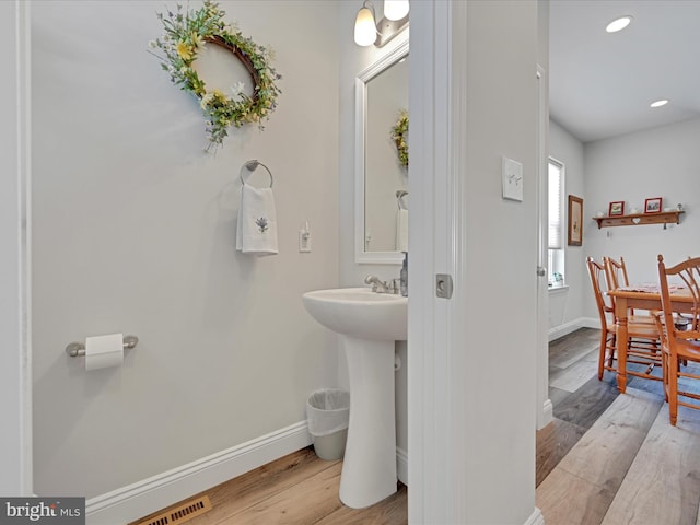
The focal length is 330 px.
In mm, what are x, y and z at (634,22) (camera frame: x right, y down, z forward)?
(1989, -1676, 2320)

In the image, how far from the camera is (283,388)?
170 centimetres

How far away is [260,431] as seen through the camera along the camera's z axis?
5.29 feet

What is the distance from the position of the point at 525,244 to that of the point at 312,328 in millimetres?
1151

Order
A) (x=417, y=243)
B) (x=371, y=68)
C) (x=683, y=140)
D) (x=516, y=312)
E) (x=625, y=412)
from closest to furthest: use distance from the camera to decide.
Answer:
(x=417, y=243) < (x=516, y=312) < (x=371, y=68) < (x=625, y=412) < (x=683, y=140)

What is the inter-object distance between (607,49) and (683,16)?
443 mm

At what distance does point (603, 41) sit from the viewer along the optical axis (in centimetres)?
253

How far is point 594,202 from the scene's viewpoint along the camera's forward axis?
460cm

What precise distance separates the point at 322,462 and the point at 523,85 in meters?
1.78

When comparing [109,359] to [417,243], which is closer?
[417,243]

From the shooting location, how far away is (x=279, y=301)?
1.69 metres

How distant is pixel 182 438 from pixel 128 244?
82cm

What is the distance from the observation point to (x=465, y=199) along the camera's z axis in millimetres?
796

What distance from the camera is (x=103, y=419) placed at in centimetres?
122

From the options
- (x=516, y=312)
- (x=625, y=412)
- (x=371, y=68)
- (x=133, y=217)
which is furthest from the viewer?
(x=625, y=412)

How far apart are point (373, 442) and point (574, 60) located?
3357mm

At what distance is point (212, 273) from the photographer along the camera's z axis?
4.82 feet

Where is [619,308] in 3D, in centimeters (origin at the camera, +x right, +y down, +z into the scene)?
(198, 34, 244)

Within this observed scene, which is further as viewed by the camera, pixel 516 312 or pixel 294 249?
pixel 294 249

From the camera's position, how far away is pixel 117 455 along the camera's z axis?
1.24 metres

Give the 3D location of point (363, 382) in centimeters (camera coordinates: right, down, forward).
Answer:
(6, 49, 137)

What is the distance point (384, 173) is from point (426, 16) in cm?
97

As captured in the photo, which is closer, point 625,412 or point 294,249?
point 294,249
